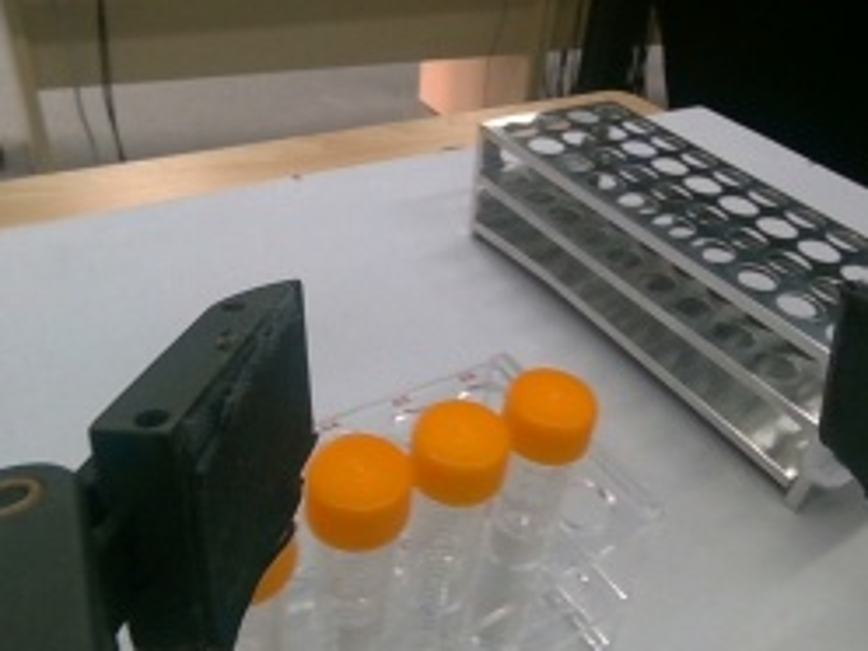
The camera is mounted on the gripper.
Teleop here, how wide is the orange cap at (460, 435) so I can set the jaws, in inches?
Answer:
0.7
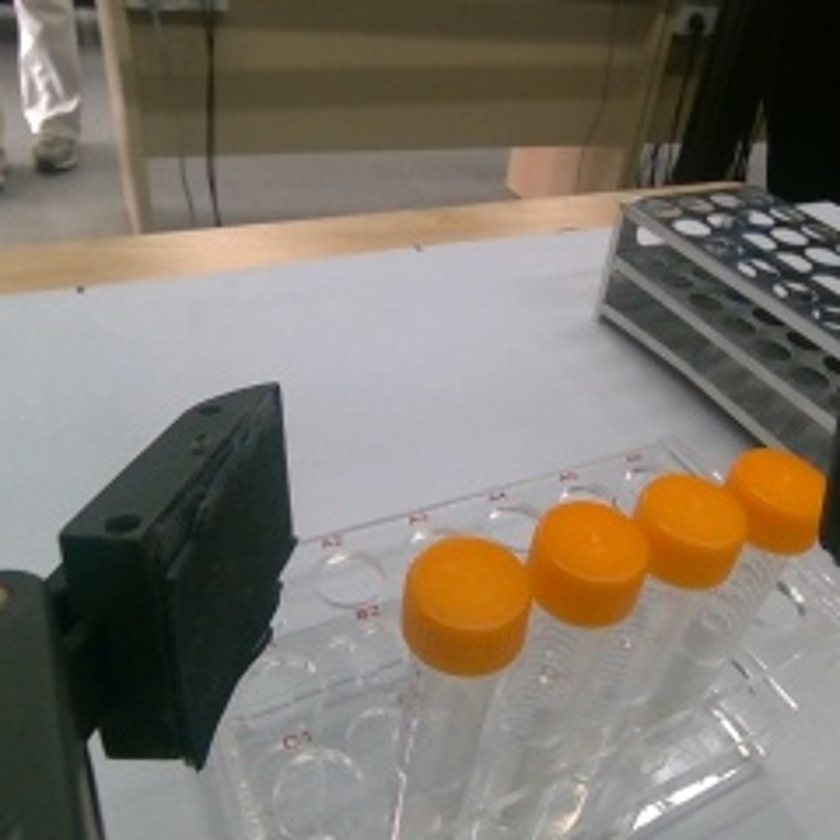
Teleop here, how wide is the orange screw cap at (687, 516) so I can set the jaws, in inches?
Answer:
0.8
